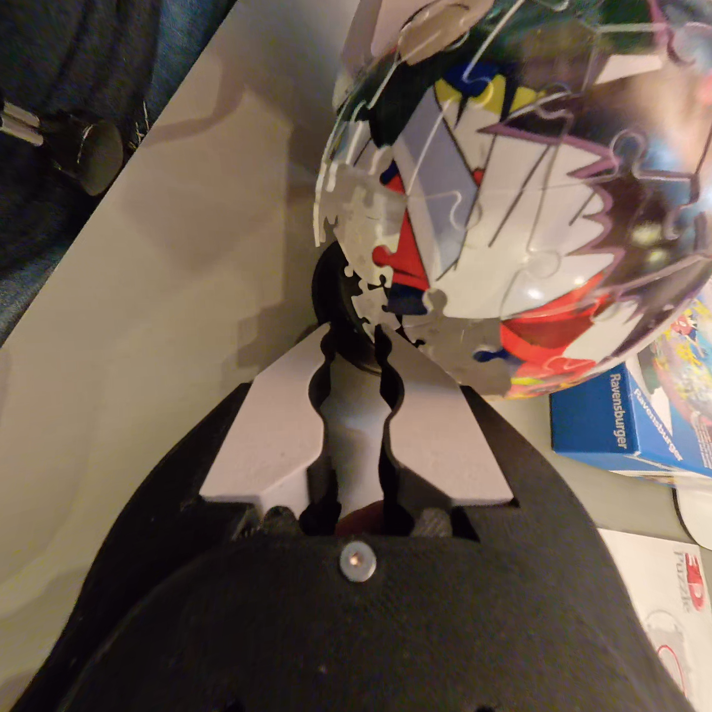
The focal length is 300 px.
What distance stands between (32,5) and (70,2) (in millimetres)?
22

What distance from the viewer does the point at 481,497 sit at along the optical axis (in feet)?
0.21

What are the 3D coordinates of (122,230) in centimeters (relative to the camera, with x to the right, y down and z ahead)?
(-10.2, -5.5, 13.1)

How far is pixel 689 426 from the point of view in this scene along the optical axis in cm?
18.1

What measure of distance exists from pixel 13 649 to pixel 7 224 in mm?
142

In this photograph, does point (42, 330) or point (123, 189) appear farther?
point (123, 189)

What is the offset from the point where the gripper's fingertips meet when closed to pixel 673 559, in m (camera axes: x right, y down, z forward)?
(0.232, 0.164, 0.066)

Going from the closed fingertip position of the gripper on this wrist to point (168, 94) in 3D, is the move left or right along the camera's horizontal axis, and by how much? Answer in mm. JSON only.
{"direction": "left", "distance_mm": 110}

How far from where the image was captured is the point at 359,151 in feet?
0.24

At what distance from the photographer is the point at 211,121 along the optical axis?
0.16 metres

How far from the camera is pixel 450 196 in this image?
61 mm

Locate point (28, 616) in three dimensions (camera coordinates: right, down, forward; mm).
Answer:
(-101, 80, 92)

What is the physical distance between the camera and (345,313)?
0.506ft

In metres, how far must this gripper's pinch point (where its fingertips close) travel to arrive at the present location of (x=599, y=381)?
0.16

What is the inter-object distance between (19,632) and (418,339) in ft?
0.49

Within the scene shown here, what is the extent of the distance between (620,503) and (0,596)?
323mm

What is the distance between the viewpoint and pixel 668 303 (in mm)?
66

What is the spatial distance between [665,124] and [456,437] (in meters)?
0.07

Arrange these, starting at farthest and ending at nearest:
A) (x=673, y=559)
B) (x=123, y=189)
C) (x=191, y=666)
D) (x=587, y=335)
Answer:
(x=673, y=559) > (x=123, y=189) > (x=587, y=335) > (x=191, y=666)

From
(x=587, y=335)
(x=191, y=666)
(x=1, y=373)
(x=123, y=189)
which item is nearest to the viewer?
(x=191, y=666)

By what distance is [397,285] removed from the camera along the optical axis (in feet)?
0.25

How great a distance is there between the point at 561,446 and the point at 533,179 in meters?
0.19

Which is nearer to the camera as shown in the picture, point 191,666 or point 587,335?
point 191,666

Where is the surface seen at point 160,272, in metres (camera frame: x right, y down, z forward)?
(-0.087, -0.037, 0.133)

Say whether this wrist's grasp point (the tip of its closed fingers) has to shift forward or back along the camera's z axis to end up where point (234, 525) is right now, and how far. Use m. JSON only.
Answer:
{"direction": "back", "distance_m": 0.095}

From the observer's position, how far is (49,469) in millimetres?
102

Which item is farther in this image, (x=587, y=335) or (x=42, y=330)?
(x=42, y=330)
